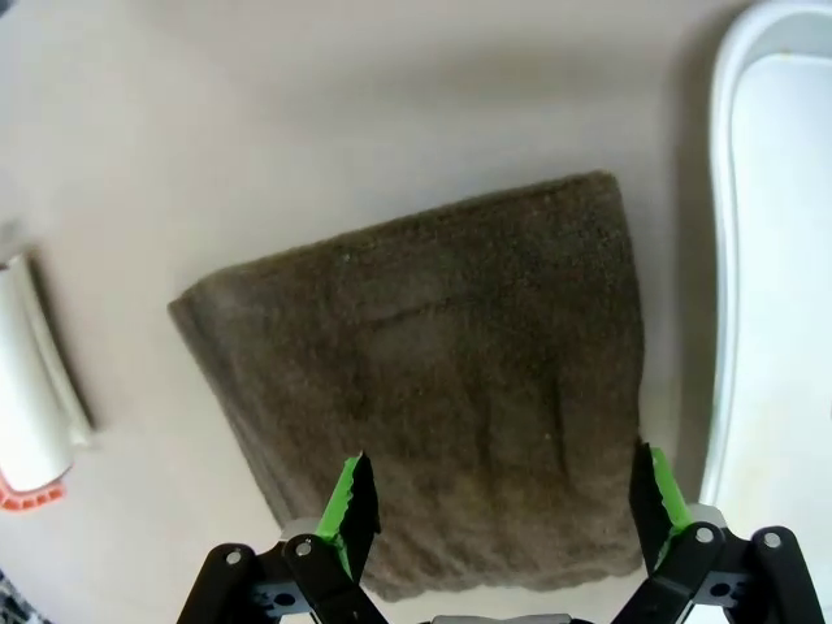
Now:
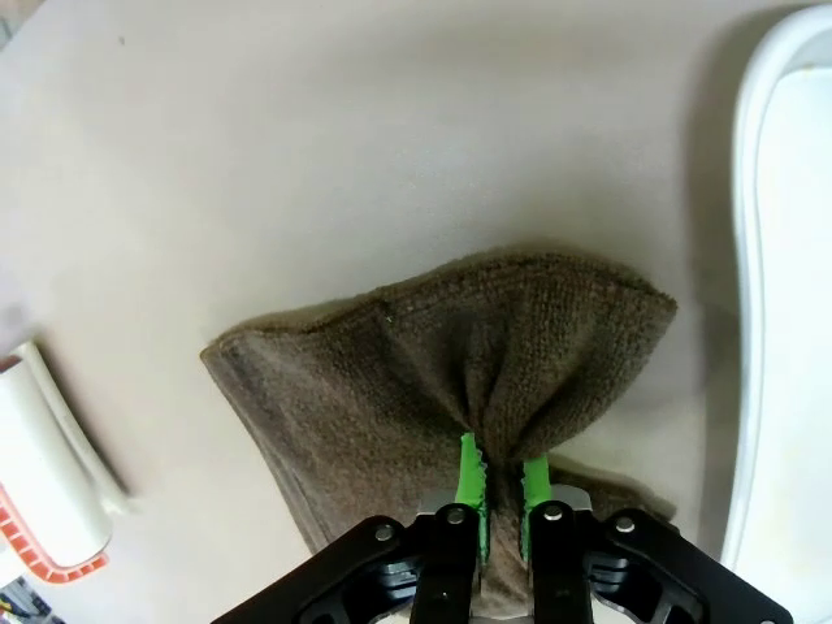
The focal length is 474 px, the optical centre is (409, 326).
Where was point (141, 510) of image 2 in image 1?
[104, 445]
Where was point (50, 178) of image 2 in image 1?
[76, 97]
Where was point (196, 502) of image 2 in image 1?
[162, 436]
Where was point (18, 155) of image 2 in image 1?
[48, 74]
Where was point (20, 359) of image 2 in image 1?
[7, 267]
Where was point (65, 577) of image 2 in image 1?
[20, 505]
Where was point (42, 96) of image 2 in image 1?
[83, 21]
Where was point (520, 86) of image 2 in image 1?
[521, 55]
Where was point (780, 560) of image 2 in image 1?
hidden
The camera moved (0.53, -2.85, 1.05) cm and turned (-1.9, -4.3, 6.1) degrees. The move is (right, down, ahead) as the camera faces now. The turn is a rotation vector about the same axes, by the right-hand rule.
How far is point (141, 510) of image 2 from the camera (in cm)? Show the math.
Same point in image 1: (104, 445)
Lens distortion: too large to triangulate
Estimated depth ≈ 22.9 cm
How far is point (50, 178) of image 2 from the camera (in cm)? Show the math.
Same point in image 1: (76, 97)
Lens distortion: too large to triangulate
Estimated depth ≈ 15.1 cm
